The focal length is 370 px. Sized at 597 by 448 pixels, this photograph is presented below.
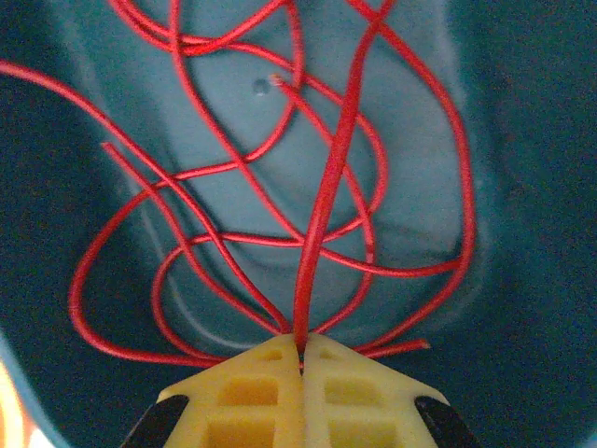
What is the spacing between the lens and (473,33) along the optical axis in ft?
0.359

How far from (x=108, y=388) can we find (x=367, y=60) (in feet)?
0.476

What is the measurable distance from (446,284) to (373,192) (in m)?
0.045

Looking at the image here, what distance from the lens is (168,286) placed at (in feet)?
0.526

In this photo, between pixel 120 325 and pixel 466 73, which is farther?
pixel 120 325

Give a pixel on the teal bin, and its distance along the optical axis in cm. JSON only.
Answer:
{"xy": [522, 280], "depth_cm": 11.4}

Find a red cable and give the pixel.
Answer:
(326,205)

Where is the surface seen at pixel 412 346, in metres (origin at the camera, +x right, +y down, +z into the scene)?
(0.044, 0.046, 0.137)

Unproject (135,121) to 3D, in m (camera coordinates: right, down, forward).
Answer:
(-0.064, -0.040, 0.144)

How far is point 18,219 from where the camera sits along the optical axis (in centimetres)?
11.3

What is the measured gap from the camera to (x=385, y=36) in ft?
0.394

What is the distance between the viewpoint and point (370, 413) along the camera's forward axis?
0.059m

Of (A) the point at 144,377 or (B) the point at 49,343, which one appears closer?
(B) the point at 49,343

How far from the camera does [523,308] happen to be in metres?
0.113

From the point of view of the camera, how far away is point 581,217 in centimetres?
8.3

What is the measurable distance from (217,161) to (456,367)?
0.379 ft

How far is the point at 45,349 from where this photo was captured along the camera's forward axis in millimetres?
113

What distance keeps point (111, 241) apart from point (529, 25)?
0.151 m

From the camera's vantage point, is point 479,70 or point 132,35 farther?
point 132,35
